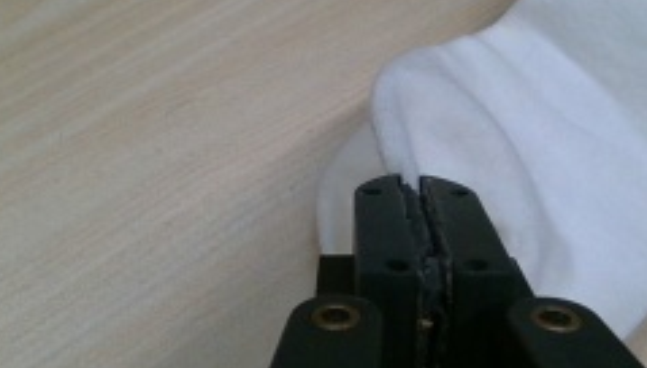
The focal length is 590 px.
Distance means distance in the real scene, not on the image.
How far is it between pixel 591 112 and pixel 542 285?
0.06 m

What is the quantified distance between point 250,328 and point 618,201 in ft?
0.33

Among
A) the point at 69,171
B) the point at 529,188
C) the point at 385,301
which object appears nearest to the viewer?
the point at 385,301

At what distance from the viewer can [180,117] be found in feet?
0.54

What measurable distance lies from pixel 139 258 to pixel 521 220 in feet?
0.29

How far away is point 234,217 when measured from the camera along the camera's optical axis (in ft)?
0.50

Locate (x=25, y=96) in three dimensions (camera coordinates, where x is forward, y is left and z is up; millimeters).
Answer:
(164, 80, 24)

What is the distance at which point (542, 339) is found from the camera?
2.55 inches

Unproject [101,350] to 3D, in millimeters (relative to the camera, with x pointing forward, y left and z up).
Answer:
(132, 49, -37)

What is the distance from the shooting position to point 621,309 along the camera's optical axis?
13.0 cm

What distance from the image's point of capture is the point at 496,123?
0.15 meters

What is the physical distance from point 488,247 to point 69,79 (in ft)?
0.43

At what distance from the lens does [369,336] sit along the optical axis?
0.07 metres

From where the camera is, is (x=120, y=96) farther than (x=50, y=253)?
Yes

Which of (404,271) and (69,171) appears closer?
(404,271)

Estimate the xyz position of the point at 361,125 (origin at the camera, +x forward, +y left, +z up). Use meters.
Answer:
(0.170, -0.011, 0.017)

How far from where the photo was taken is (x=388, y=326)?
79mm

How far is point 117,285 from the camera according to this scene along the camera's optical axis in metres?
0.14

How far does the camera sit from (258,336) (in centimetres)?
13.7

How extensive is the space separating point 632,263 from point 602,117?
1.78 inches

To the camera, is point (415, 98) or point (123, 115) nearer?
point (415, 98)

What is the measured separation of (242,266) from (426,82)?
6.3 cm

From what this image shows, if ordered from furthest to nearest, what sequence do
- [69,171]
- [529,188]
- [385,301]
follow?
[69,171] → [529,188] → [385,301]
